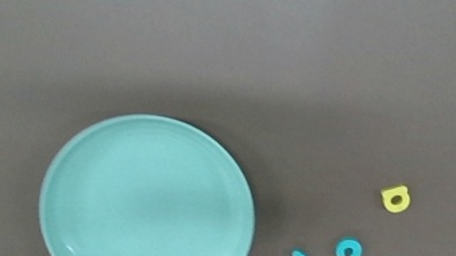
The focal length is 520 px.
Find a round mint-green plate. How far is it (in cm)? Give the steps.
Position in the image: (146, 204)
Endpoints: (39, 214), (252, 214)
Size in pixels = 252 - 39 = 213 px
Real size ~ 19.8 cm
Distance from the camera = focal length * real size / size in pixels = 520 * 19.8 / 213 = 48.3 cm
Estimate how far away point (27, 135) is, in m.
0.49
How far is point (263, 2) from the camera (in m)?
0.46
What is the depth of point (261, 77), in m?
0.48
